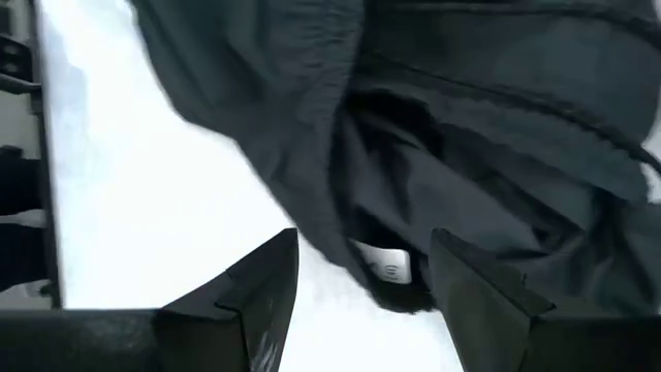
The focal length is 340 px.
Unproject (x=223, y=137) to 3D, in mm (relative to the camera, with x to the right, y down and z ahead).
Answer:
(-93, -43, 289)

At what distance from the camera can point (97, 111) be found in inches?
12.57

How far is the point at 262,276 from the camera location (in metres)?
0.07

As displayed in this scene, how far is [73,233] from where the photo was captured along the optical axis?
1.035ft

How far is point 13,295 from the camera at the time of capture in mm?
311

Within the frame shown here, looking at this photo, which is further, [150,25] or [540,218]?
[150,25]

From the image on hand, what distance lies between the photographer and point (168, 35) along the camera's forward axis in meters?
0.27

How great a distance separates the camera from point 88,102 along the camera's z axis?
12.68 inches

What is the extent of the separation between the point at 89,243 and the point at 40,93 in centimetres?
16.1

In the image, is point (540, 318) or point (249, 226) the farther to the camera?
point (249, 226)

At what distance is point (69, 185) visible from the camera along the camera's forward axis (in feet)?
1.05

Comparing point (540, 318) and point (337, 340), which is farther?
point (337, 340)

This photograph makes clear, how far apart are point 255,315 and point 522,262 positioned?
0.18 metres

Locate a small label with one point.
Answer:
[384,266]

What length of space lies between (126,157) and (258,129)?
14.5cm

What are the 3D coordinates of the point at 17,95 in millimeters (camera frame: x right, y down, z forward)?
(-305, -89, 321)

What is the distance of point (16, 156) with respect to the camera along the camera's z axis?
32.7cm
